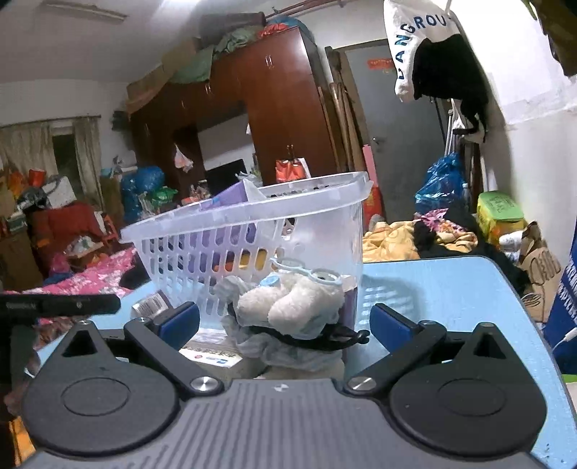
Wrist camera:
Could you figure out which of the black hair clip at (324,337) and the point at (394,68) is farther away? The point at (394,68) lies farther out.
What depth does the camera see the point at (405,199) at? Close to 245 cm.
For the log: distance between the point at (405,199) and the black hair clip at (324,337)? Roughly 260 cm in a straight line.
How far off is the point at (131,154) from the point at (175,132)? ~102 cm
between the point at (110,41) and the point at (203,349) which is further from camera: My answer is the point at (110,41).
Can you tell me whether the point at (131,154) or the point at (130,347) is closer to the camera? The point at (130,347) is closer to the camera.
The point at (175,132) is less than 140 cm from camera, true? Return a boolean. False
